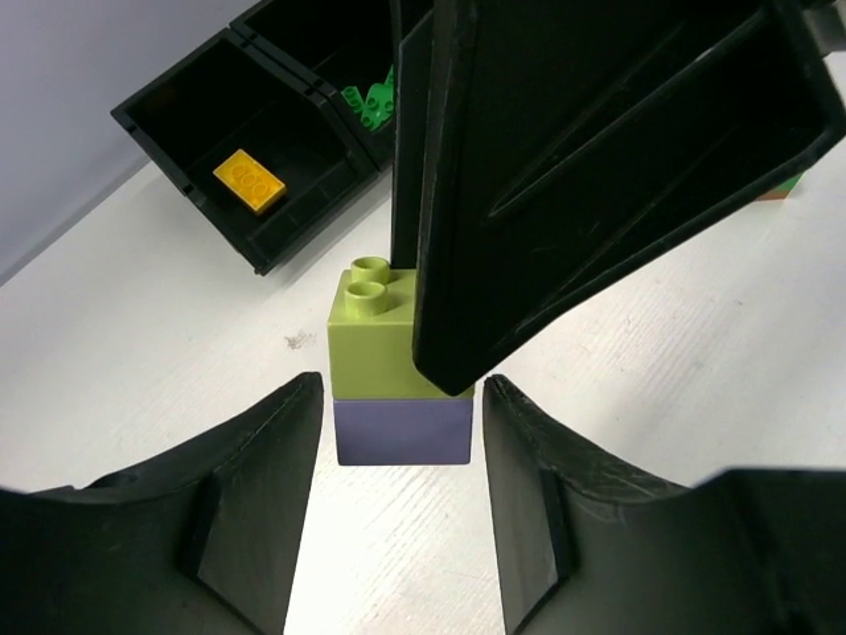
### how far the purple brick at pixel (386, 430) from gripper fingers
I estimate 29 mm.

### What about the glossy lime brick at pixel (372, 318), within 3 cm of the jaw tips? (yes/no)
no

